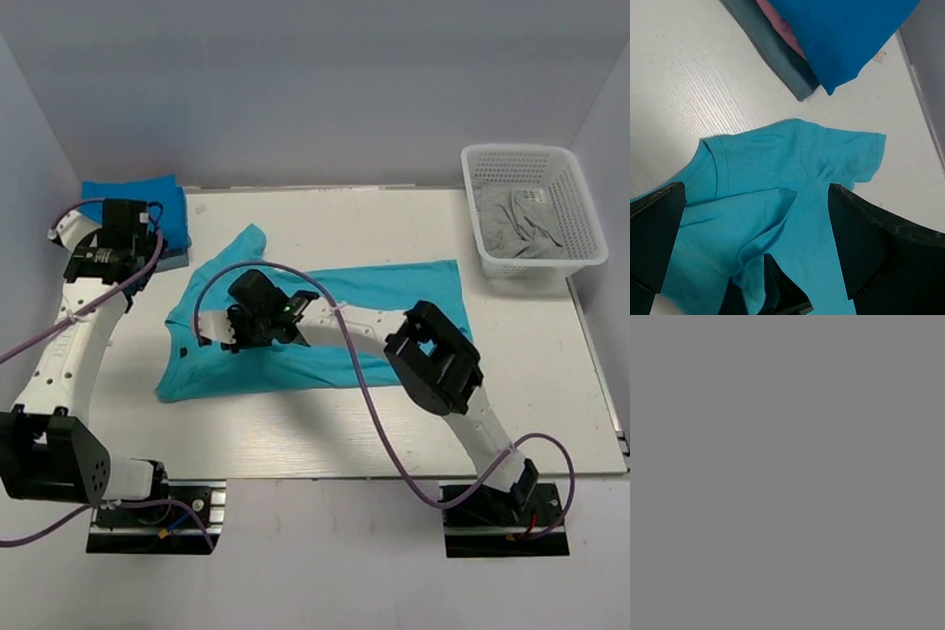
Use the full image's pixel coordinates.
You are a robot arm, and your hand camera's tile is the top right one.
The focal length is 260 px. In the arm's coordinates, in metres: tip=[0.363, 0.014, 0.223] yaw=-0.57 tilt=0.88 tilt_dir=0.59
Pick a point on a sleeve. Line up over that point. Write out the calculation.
Sleeve: at (848, 154)
Going straight down, the gripper lands at: (692, 157)
Error right in the image ≈ 0.250 m
Error up in the image ≈ -0.003 m
Image right, in the arm's axes = (cos(yaw), sin(yaw)) = (cos(-0.57), sin(-0.57)) = (0.842, -0.540)
Image up, in the arm's axes = (-sin(yaw), cos(yaw)) = (0.540, 0.842)
Move = error right × image right + error up × image up = 0.250 × (0.842, -0.540) + (-0.003) × (0.540, 0.842) = (0.209, -0.138) m
Goal = tip + move = (0.363, 0.014) + (0.209, -0.138) = (0.572, -0.124) m
Distance to move = √(0.209² + (-0.138)²) = 0.250 m
Lined up to begin with (within 0.02 m)? 0.250 ≥ 0.02, so no
